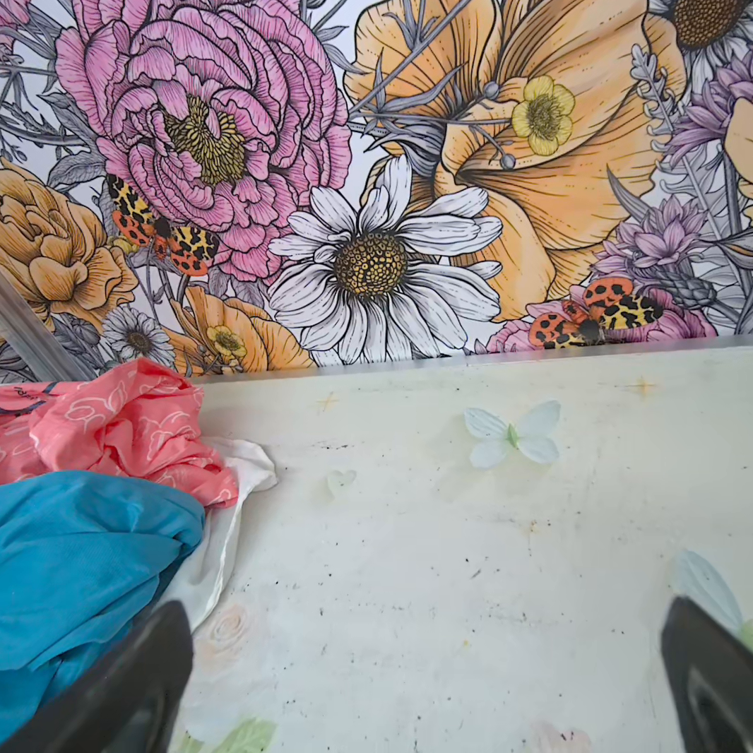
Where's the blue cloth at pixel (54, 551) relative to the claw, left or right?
Left
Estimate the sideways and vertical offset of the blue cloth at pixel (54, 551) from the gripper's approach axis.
Left: 0.291m and down: 0.212m
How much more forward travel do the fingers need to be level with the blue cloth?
0.212m
